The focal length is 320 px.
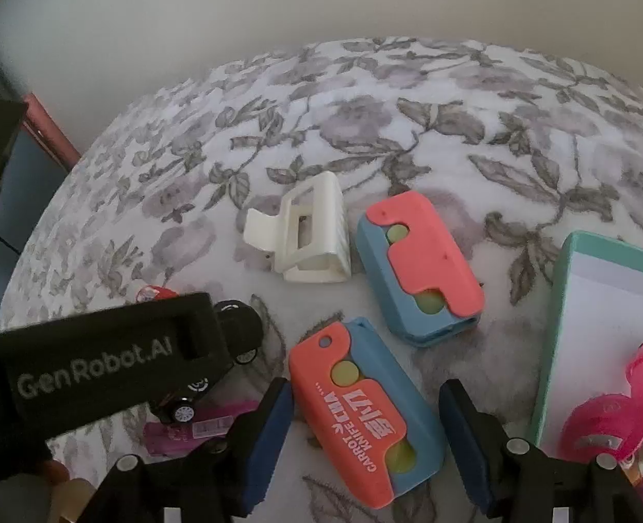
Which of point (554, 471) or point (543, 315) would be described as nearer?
point (554, 471)

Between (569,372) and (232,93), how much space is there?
426 millimetres

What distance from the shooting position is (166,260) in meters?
0.219

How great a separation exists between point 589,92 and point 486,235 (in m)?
0.217

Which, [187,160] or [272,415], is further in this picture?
[187,160]

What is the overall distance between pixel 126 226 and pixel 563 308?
0.341 meters

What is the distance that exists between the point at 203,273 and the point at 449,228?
0.150 metres

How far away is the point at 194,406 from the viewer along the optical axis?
13.6 centimetres

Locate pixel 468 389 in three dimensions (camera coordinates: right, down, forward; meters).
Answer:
(0.060, 0.052, 0.112)

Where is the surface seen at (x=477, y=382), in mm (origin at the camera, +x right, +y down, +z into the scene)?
(64, 49, 112)

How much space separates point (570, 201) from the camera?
0.136m

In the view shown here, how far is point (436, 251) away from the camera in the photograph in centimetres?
12.9

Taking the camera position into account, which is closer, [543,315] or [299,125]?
[543,315]

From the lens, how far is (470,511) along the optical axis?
85mm

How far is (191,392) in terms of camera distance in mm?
131

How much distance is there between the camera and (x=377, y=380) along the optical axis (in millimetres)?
107

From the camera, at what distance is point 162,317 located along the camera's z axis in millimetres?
63

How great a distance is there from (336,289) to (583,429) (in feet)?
0.413

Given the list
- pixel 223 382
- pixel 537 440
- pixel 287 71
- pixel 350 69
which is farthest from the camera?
pixel 287 71

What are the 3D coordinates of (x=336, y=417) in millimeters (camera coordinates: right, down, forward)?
(4, 54, 101)

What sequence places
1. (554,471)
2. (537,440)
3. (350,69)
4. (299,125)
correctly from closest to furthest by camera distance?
(554,471)
(537,440)
(299,125)
(350,69)

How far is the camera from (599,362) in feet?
0.300

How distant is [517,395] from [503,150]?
14.7cm
